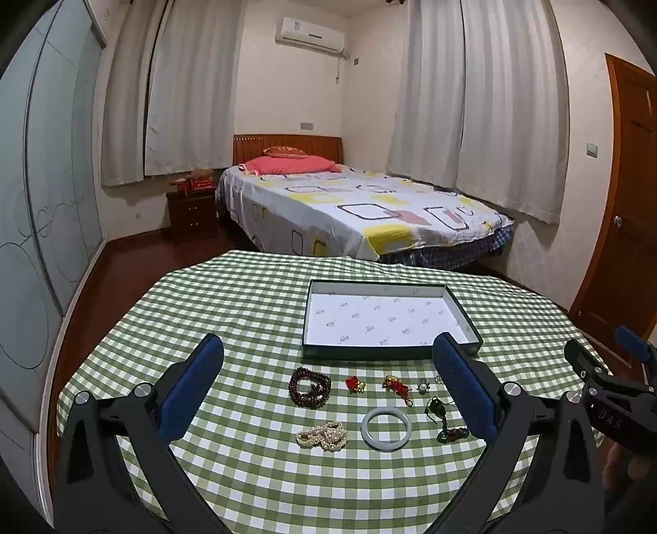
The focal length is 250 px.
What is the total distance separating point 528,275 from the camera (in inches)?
58.03

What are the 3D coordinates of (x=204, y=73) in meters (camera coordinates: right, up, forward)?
(-1.184, 1.821, 1.671)

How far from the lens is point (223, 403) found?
30.2 cm

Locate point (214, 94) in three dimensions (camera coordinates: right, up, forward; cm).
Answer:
(-109.4, 163.0, 184.2)

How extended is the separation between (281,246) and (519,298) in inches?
42.79

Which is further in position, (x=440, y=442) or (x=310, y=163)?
(x=310, y=163)

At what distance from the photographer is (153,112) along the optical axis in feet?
5.07

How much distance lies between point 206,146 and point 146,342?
228.5 centimetres

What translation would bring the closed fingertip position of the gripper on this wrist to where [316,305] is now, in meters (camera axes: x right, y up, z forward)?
(-0.026, -0.052, 0.406)

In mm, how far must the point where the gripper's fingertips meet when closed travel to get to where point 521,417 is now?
101

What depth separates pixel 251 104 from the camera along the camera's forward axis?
7.199 ft

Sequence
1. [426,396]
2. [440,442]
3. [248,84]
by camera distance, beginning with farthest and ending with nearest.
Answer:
[248,84]
[426,396]
[440,442]

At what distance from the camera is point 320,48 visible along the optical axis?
7.141 feet

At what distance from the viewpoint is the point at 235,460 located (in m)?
0.23

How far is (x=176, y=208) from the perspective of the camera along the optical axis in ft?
6.19

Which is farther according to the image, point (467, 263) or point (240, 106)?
point (240, 106)

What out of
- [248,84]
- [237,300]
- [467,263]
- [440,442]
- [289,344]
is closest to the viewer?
[440,442]

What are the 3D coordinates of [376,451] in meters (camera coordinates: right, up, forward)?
(0.060, -0.236, 0.253)

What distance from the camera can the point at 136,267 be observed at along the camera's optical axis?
1.60m

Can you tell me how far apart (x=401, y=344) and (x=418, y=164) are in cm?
201.5

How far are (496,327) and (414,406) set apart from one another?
1.032ft

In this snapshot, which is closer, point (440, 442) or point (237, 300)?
point (440, 442)

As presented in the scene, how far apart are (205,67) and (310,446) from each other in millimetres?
2768

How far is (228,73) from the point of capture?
1.78 metres

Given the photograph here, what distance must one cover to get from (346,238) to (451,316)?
0.44 meters

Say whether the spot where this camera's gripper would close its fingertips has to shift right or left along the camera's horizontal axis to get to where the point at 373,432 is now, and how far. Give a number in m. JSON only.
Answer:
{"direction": "right", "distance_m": 0.060}

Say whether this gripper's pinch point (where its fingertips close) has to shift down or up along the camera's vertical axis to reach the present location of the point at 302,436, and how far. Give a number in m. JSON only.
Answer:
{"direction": "down", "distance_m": 0.184}
